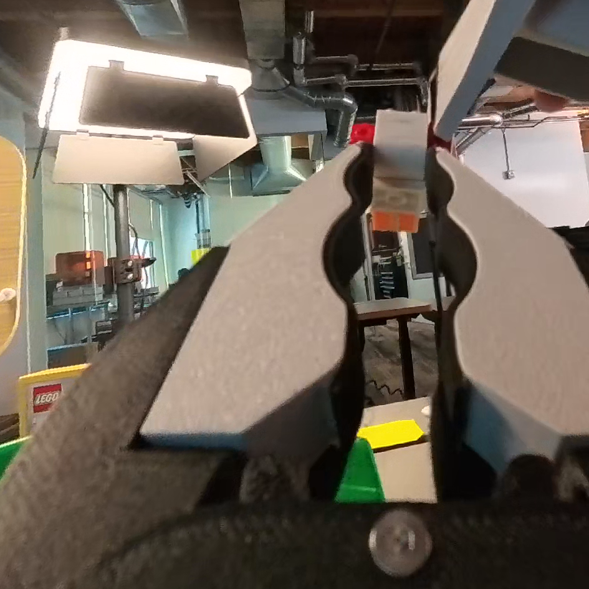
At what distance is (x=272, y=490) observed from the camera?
0.064m

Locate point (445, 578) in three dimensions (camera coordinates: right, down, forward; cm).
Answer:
(1.5, 2.6, 5.2)

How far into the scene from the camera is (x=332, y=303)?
0.085m

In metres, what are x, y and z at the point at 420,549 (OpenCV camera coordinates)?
(0.014, 0.025, 0.055)

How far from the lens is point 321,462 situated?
0.300 meters

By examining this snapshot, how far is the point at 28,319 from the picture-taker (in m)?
5.301

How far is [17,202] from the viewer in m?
0.525

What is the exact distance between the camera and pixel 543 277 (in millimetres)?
82

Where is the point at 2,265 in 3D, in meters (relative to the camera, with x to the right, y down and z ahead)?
(-0.245, -0.035, 0.510)

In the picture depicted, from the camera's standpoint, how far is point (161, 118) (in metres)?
0.568

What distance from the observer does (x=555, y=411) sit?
0.064 metres

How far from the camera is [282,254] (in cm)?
9.6
